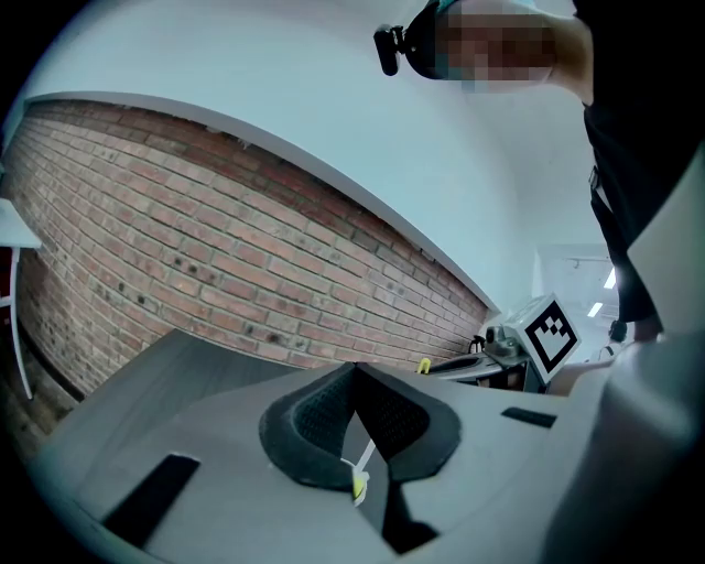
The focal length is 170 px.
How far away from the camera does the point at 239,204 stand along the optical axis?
46.3 cm

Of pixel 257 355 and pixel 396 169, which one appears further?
pixel 396 169

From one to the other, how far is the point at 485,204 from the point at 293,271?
48.30 inches

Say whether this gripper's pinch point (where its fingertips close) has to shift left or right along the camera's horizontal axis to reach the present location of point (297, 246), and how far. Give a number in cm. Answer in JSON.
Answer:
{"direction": "left", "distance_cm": 20.4}

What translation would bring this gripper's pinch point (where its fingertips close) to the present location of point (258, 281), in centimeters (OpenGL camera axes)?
(-32.7, 5.4, -40.1)

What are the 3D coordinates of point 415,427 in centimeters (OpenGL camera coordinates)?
(2.6, -6.1, -5.4)

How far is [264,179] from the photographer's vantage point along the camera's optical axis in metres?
0.488

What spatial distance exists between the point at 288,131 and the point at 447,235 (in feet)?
2.473

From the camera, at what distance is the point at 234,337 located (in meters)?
0.481

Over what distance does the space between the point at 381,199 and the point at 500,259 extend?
1.146m

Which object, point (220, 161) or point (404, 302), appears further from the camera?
point (404, 302)

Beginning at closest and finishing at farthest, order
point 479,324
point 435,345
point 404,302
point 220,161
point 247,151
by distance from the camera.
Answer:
1. point 220,161
2. point 247,151
3. point 404,302
4. point 435,345
5. point 479,324

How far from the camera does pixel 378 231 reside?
2.300ft

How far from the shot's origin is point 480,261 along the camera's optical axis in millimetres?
873

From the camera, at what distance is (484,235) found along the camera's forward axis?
0.878 m

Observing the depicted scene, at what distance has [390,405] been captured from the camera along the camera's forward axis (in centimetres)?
7.1

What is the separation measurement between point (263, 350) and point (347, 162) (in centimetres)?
70.5

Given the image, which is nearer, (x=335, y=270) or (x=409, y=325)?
(x=335, y=270)

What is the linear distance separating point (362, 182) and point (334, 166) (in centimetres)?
10.6

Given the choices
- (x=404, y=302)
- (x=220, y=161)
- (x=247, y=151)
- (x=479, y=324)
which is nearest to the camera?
(x=220, y=161)

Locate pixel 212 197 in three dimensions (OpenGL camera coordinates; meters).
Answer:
(-0.470, 0.279, -0.418)

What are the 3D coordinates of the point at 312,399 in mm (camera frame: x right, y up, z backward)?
(-19, -54, -66)

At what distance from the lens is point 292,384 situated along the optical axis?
0.243 ft

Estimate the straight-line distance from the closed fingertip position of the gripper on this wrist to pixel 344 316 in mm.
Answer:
559

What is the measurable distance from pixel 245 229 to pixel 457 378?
2.086ft

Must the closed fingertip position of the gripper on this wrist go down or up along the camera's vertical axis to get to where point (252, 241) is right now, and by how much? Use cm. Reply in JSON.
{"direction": "up", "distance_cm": 18.5}

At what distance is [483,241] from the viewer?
874 mm
